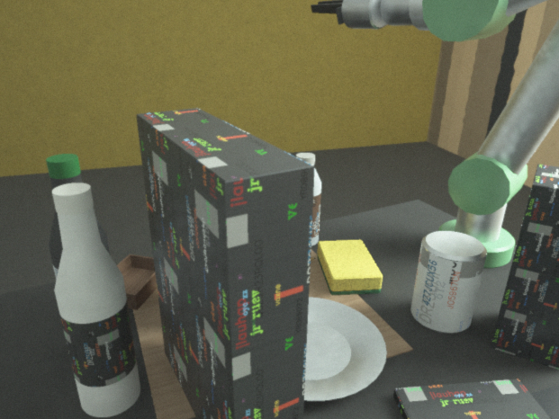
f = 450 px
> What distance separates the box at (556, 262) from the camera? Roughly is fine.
about 19 inches
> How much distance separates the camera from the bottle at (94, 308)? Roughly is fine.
about 15 inches
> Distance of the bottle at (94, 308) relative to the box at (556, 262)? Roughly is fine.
about 18 inches
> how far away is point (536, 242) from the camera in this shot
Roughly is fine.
about 19 inches
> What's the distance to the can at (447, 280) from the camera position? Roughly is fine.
about 21 inches
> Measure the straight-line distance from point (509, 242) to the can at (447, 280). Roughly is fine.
about 10 inches
